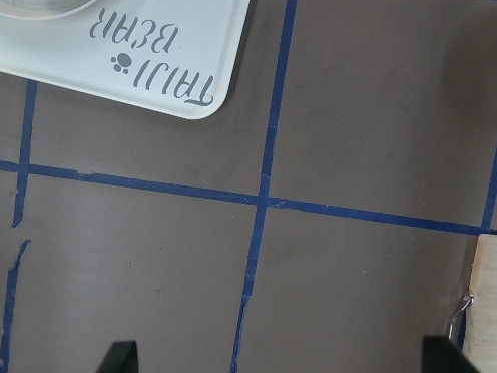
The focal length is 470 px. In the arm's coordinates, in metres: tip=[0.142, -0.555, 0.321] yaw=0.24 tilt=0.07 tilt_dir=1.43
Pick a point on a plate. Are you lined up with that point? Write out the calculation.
Plate: at (21, 0)
Where the gripper would land: (247, 222)
Gap right in the image ≈ -0.216 m
Gap up in the image ≈ 0.225 m
Image right, in the arm's axes = (cos(yaw), sin(yaw)) = (cos(0.24), sin(0.24)) = (0.971, 0.238)
Image up, in the arm's axes = (-sin(yaw), cos(yaw)) = (-0.238, 0.971)
Move = gap right × image right + gap up × image up = -0.216 × (0.971, 0.238) + 0.225 × (-0.238, 0.971) = (-0.263, 0.167) m
Target = tip + move = (0.142, -0.555) + (-0.263, 0.167) = (-0.121, -0.388) m
Distance to move = √((-0.263)² + 0.167²) = 0.312 m
Lined up (within 0.02 m)? 0.312 ≥ 0.02, so no
